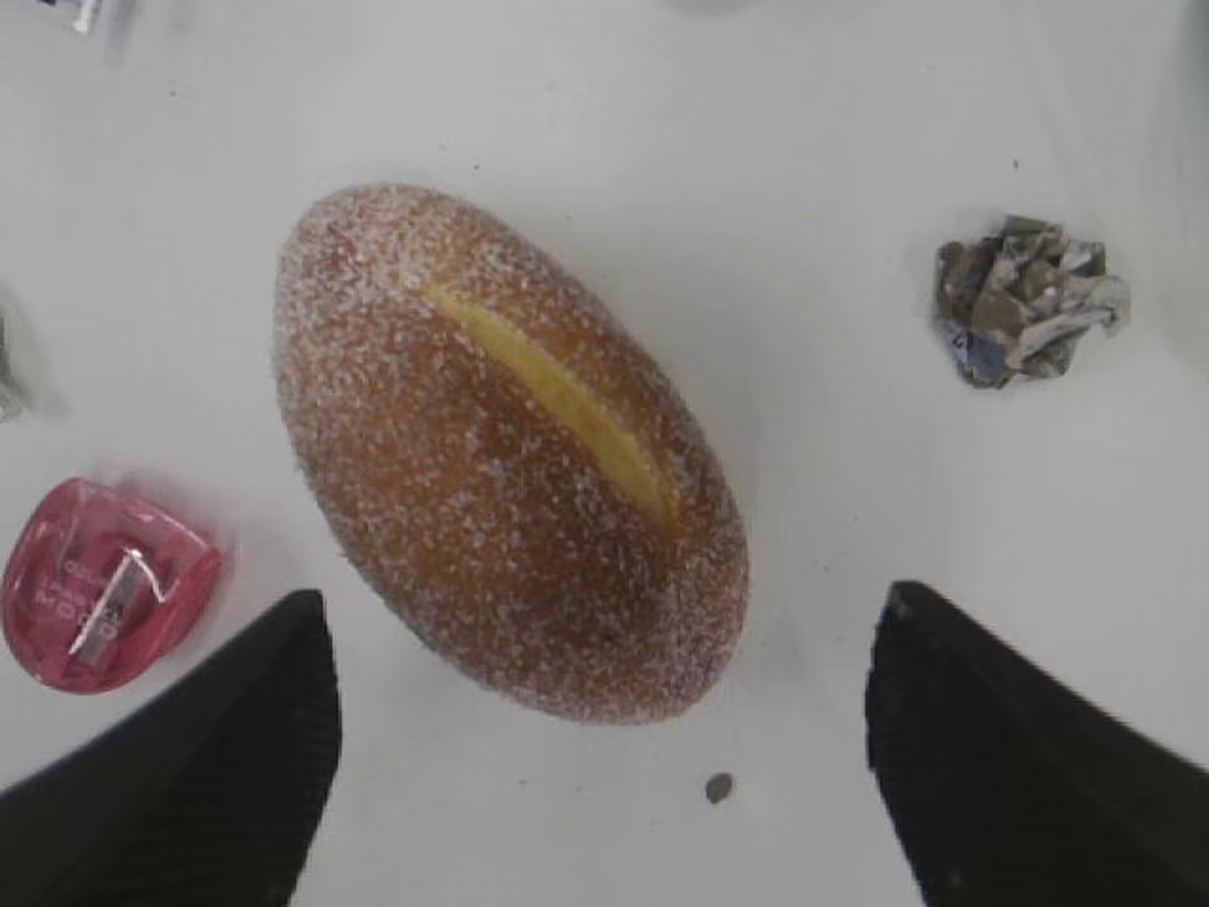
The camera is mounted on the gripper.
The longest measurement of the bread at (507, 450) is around 11 cm.
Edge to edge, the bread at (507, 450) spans 6 cm.
